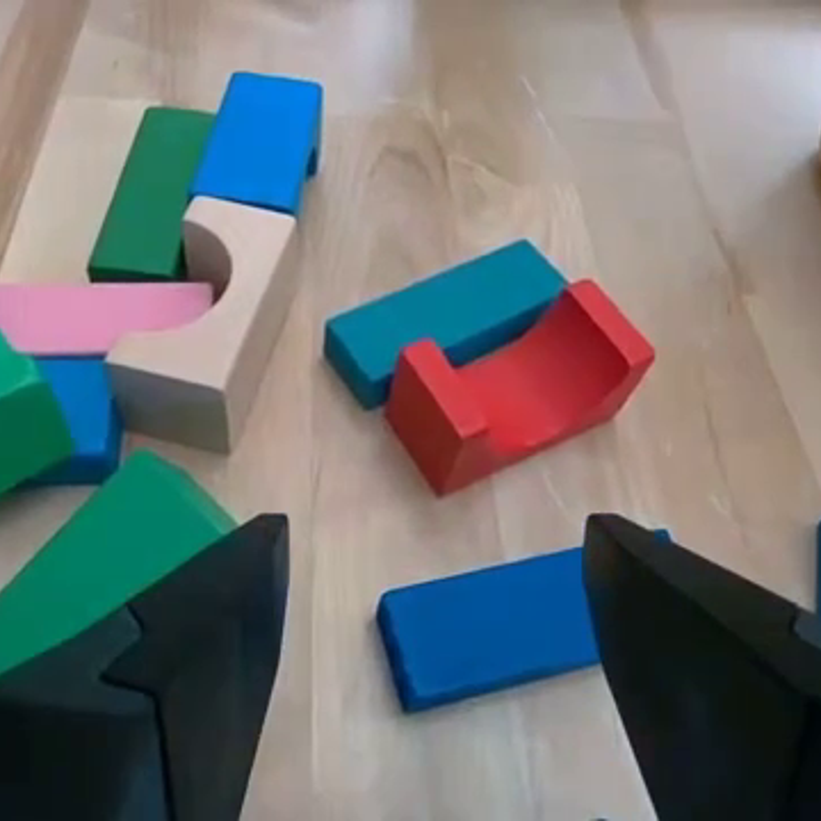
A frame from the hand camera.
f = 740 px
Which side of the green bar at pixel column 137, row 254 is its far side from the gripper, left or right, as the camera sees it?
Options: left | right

left

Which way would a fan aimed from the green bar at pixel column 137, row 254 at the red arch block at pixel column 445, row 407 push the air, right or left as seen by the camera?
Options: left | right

right

